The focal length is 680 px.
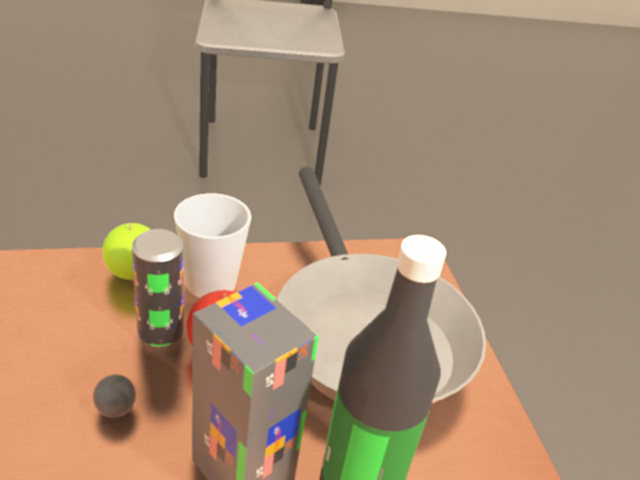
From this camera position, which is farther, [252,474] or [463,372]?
[463,372]

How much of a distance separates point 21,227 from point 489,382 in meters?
1.558

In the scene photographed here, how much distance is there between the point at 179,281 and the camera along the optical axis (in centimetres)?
72.2

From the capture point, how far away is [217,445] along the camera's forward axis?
23.40 inches

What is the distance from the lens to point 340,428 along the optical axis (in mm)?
559

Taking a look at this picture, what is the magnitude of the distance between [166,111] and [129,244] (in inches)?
72.91

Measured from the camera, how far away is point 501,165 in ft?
8.289

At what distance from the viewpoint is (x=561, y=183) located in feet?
8.111

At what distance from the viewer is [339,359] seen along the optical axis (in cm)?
78.1

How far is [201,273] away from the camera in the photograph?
80.6cm

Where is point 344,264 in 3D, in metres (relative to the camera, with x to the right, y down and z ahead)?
(0.031, 0.031, 0.867)

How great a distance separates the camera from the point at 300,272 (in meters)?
0.830

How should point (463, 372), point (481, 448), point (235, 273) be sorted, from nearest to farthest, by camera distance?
point (481, 448) → point (463, 372) → point (235, 273)

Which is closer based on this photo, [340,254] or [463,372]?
[463,372]

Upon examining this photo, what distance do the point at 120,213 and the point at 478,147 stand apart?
1366 millimetres

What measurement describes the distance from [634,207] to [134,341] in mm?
2094

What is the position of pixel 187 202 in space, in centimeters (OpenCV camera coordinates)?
(-16.0, -4.5, 81.6)
